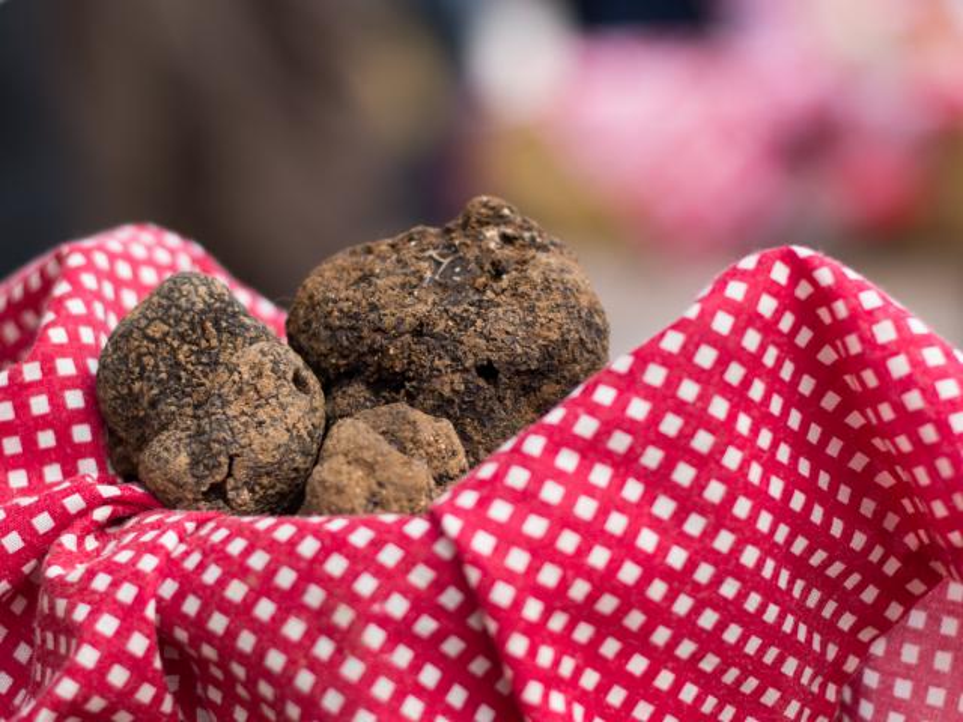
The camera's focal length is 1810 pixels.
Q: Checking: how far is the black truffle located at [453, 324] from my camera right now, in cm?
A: 36.5
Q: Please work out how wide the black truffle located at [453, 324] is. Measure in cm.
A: 6.5
